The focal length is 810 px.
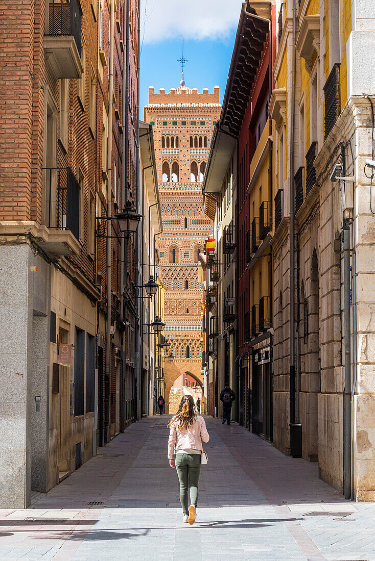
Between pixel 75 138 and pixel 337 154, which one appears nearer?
pixel 337 154

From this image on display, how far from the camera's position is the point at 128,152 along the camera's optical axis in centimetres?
3303

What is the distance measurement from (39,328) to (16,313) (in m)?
1.33

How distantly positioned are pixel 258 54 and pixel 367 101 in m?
18.9

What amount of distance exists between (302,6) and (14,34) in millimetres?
8761

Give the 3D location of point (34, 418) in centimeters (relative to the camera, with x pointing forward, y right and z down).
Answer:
(1214, -227, 207)

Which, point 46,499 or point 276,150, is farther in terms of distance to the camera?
point 276,150

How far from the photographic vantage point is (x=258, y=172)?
28.6m

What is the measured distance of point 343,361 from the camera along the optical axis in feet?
40.3

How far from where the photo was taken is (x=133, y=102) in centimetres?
3825

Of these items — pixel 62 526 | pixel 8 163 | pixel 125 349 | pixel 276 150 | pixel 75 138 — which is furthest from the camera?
pixel 125 349

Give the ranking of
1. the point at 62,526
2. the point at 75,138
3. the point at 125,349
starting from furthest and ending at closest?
1. the point at 125,349
2. the point at 75,138
3. the point at 62,526

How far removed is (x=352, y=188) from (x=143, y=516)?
217 inches

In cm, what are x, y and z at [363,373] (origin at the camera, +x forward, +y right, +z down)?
(1135, 245, 130)

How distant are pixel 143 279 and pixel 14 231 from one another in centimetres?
3761

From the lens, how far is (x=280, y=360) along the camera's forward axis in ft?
71.0

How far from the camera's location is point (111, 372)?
25.8 m

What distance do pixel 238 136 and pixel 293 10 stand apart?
18.1 metres

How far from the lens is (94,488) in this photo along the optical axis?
1306 cm

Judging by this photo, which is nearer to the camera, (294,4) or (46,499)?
(46,499)

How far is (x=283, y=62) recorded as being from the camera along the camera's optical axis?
71.9 ft

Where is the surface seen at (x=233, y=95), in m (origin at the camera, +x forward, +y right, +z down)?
(33.59, 1.91, -7.67)

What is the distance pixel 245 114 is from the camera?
3431 centimetres
